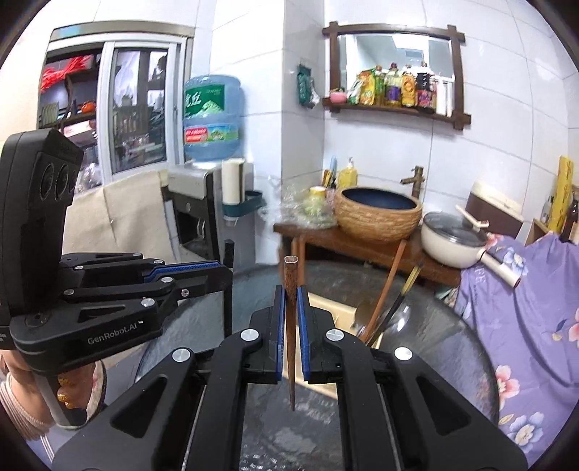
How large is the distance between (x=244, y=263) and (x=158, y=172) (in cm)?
65.7

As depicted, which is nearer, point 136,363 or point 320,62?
point 136,363

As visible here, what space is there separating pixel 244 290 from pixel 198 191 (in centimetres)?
48.2

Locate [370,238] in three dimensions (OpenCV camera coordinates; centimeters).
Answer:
(30.8, 2.0, 81.1)

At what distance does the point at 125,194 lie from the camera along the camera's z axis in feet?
2.649

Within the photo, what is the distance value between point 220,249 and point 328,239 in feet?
1.582

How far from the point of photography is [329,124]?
3.721 ft

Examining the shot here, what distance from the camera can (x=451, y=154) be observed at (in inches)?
32.50

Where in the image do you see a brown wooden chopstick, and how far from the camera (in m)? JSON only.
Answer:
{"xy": [290, 275], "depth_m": 0.118}

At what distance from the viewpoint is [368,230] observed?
2.582 feet

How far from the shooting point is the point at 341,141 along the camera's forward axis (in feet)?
3.729

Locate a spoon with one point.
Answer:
(366, 311)

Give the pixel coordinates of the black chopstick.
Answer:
(227, 290)

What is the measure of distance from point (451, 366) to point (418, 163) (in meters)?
0.944

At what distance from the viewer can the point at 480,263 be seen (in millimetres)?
576

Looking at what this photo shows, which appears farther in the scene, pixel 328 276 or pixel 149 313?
pixel 328 276

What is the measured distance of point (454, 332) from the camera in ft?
1.301

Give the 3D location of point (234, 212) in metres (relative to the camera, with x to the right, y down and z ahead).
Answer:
(-0.223, -0.084, 0.880)

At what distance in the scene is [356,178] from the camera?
1143 millimetres
